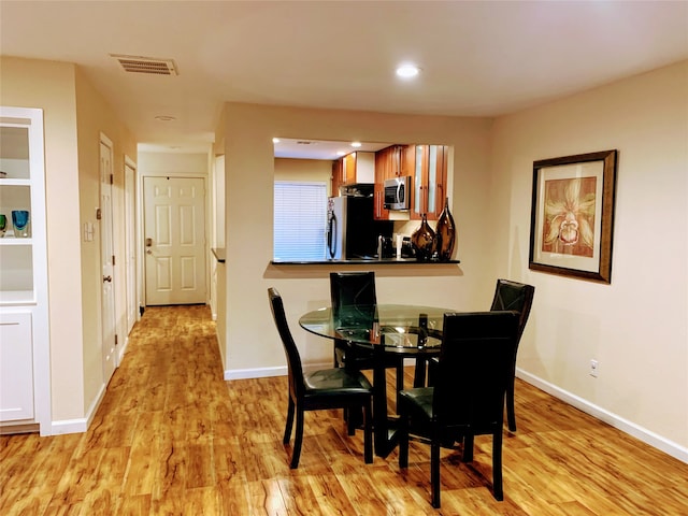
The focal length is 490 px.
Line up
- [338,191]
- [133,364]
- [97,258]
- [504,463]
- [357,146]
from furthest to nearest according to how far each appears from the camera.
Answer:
[338,191] → [357,146] → [133,364] → [97,258] → [504,463]

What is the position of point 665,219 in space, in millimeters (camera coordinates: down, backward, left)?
(-228, -2947, -1922)

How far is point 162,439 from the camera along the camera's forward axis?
10.1ft

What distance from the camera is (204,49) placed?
268cm

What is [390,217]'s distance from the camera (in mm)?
5949

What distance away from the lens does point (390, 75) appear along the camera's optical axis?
3162mm

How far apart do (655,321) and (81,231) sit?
3596mm

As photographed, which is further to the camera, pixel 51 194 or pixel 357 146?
pixel 357 146

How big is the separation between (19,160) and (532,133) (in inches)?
149

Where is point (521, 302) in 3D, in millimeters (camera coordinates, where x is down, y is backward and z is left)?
(290, -3207, -1156)

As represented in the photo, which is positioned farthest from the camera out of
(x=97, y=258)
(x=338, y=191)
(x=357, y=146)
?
(x=338, y=191)

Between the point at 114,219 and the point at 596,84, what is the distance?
413 centimetres

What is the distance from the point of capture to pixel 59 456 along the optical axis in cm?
283

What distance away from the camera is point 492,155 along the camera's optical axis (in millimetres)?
4602

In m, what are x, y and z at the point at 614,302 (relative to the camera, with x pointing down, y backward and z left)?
(0.30, -3.31, -1.81)

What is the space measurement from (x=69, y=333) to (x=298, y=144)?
374cm

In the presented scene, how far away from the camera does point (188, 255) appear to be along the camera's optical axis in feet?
24.9

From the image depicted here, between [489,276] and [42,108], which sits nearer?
[42,108]

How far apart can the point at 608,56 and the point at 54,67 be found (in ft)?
10.5

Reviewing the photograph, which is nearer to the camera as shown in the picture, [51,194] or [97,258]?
[51,194]

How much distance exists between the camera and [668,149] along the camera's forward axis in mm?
2930

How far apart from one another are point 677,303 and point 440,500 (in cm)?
180

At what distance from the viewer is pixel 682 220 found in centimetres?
285
